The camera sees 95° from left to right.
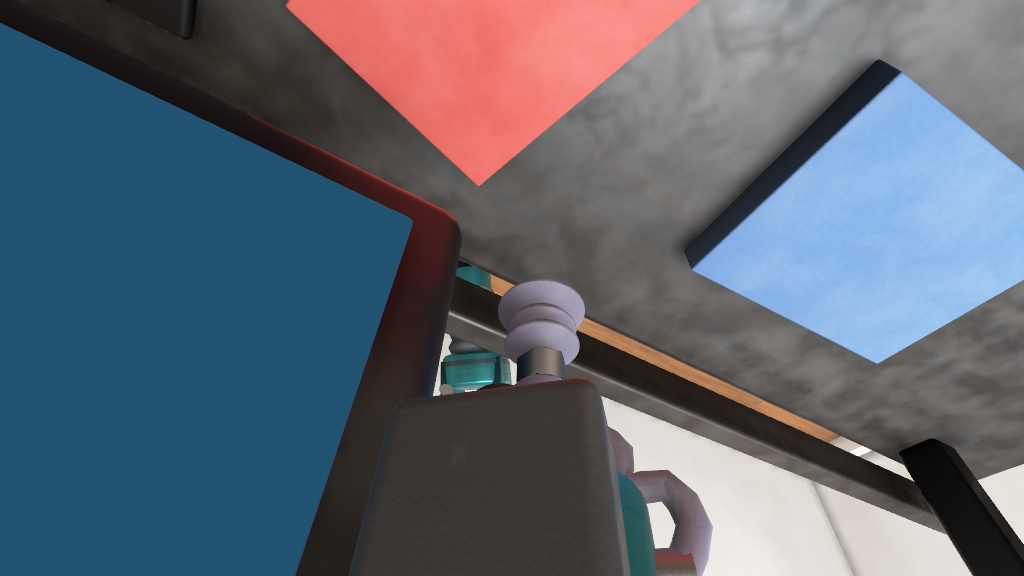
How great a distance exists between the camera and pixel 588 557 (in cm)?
4.8

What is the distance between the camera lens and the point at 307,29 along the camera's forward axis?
302mm

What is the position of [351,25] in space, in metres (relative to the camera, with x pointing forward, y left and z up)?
(0.280, 0.096, 0.157)

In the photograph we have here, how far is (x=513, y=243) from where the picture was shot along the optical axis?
16.20 inches

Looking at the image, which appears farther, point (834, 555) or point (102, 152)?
point (834, 555)

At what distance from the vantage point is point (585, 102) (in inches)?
12.89

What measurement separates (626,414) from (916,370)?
132.0 centimetres

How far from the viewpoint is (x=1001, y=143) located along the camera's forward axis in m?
0.337

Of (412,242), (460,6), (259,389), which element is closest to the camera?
(259,389)

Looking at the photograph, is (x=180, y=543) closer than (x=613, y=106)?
Yes

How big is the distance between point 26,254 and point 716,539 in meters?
1.899

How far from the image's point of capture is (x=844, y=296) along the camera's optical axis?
0.403 metres

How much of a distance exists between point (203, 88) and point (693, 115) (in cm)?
34.6

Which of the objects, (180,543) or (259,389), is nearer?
(180,543)

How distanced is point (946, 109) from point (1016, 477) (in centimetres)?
204.5

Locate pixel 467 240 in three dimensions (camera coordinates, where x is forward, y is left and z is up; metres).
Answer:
(0.411, 0.039, 0.042)

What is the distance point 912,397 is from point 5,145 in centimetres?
74.1

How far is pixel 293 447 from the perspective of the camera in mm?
105

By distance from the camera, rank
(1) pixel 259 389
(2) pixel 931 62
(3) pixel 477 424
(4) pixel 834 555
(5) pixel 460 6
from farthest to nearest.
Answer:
(4) pixel 834 555, (2) pixel 931 62, (5) pixel 460 6, (1) pixel 259 389, (3) pixel 477 424

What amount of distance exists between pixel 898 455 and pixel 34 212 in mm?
846

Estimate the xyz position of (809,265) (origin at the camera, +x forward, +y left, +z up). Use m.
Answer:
(0.381, -0.242, 0.018)

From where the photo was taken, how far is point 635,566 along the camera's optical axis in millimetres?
73

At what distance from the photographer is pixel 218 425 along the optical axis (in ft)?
0.327
